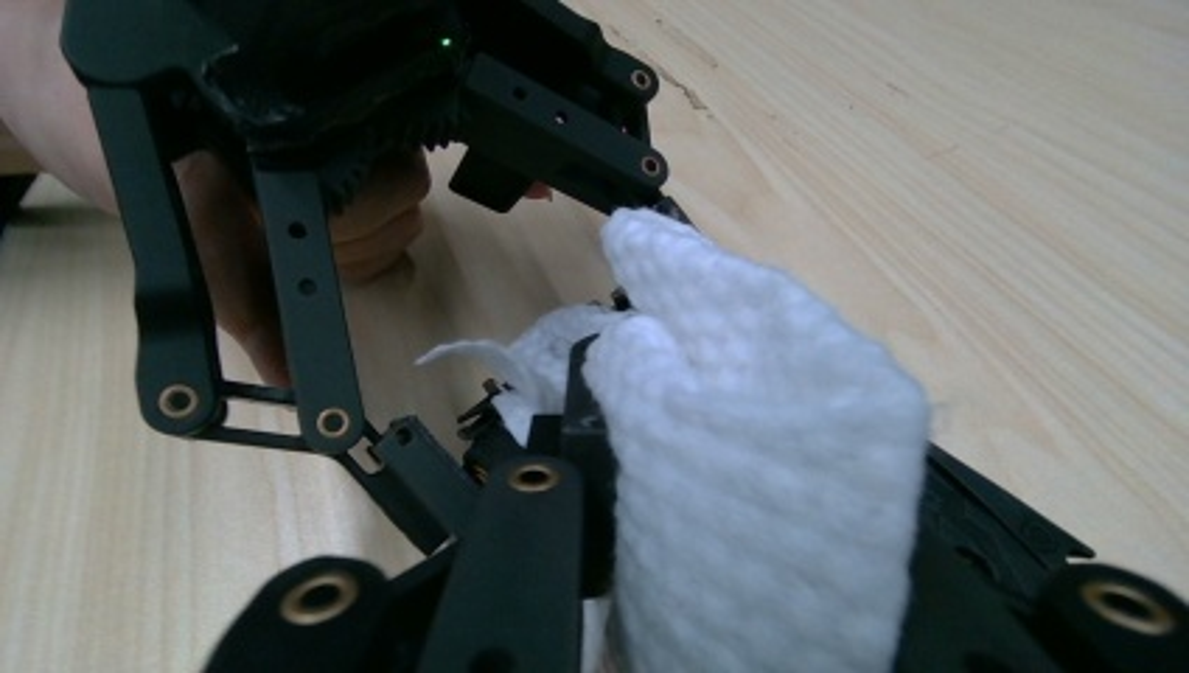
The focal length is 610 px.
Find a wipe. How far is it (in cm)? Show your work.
Position in the image: (758, 450)
Endpoints: (617, 534), (886, 350)
Span in pixels = sqrt((886 - 617)^2 + (534 - 350)^2) = 326 px
Real span ≈ 3.8 cm
Distance = focal length * real span / span in pixels = 610 * 3.8 / 326 = 7.1 cm
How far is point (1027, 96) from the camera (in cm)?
25.1
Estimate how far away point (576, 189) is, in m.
0.14
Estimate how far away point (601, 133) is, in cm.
13.4
